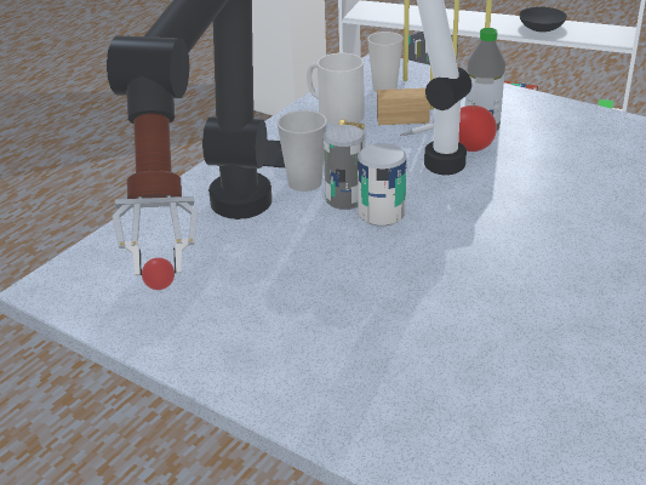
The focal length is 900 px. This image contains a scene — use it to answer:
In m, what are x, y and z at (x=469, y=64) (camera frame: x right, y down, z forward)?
(0.258, -0.312, 1.570)

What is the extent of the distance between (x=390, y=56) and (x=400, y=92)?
0.107m

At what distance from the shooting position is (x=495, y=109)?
1.600m

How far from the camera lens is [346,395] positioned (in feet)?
3.586

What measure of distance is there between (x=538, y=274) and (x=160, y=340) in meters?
0.536

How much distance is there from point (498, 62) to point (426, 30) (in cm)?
21.1

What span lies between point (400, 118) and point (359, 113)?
0.078m

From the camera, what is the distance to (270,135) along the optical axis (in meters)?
1.646

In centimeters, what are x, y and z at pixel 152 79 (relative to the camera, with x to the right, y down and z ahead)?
(-21.3, -20.3, 111.4)

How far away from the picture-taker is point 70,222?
2.839 meters

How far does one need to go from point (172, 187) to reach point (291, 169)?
0.392m

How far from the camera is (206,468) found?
2.004 m

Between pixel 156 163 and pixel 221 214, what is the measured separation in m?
0.327

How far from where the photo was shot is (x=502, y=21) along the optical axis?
2676mm

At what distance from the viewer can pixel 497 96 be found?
1587 mm

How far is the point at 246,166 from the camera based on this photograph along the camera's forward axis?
138.3cm

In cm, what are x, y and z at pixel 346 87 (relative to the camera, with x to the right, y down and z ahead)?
(4.2, -28.0, 162.3)

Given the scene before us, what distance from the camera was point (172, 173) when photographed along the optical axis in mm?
1098
